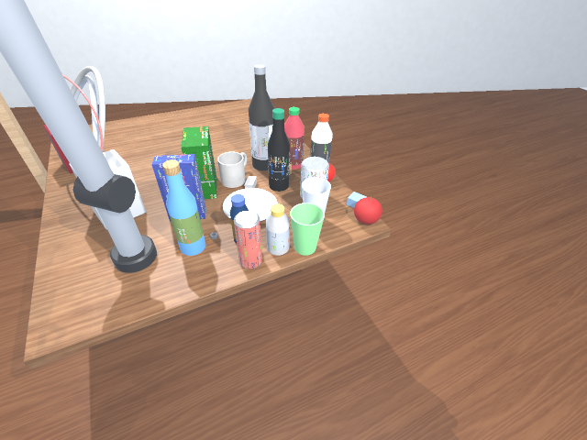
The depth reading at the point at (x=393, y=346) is 1415 millimetres.
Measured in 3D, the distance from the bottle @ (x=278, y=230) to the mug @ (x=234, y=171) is 297 millimetres.
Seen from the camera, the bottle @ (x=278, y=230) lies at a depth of 709 millimetres.
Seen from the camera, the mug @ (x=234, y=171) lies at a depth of 919 millimetres.
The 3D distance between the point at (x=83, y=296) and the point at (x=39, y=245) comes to 222 millimetres.
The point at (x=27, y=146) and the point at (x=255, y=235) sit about 1716 millimetres from each other.
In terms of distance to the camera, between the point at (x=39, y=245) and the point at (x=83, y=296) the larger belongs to the point at (x=39, y=245).
